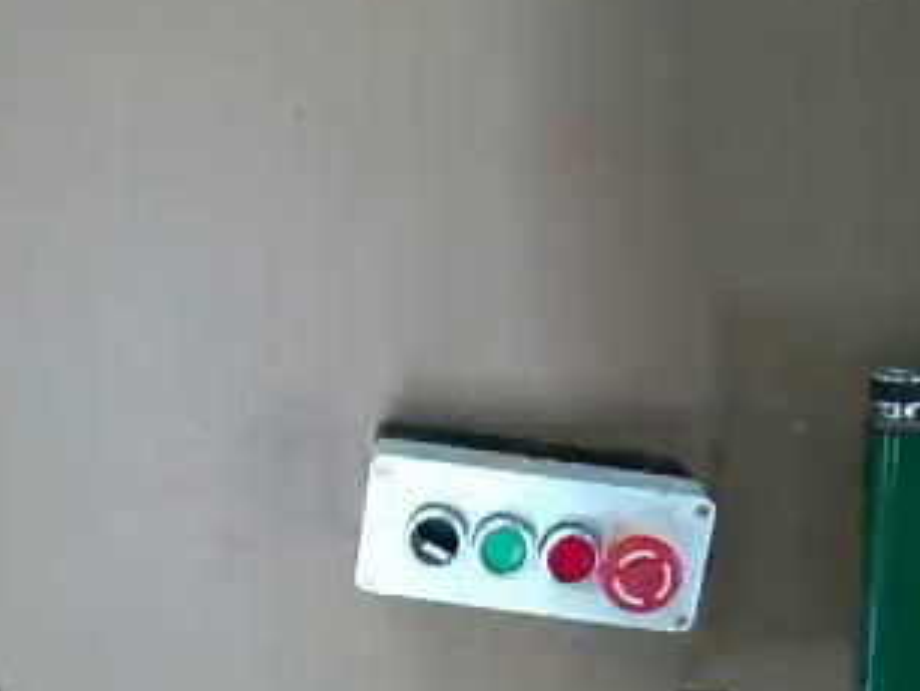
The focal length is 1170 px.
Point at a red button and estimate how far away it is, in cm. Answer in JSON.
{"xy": [647, 572], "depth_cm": 55.3}
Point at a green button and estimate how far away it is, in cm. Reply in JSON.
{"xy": [506, 545], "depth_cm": 56.3}
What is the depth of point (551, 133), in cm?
60.5
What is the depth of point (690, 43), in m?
0.597
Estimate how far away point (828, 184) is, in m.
0.609
